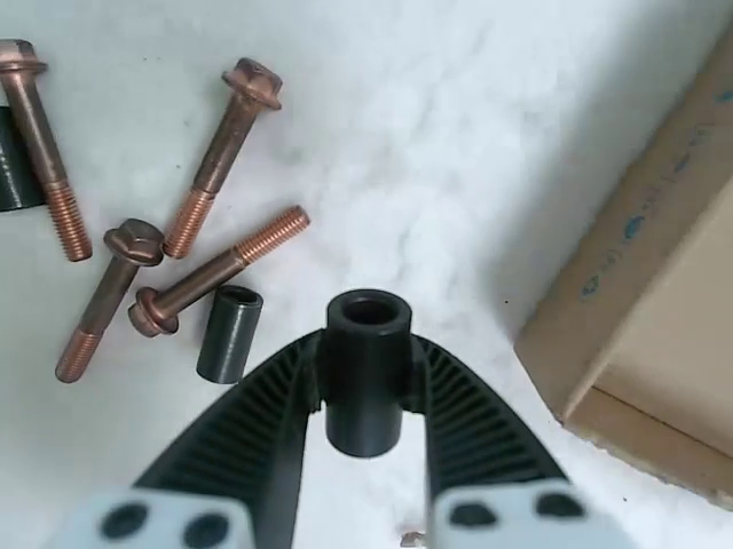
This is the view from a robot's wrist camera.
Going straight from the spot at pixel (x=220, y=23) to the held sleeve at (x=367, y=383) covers 12.8 centimeters.
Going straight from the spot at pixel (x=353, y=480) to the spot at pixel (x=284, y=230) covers 11.4 centimeters.
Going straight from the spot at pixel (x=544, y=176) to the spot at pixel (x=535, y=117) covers 2.1 centimeters.
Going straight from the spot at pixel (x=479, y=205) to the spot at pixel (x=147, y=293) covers 12.6 centimeters.
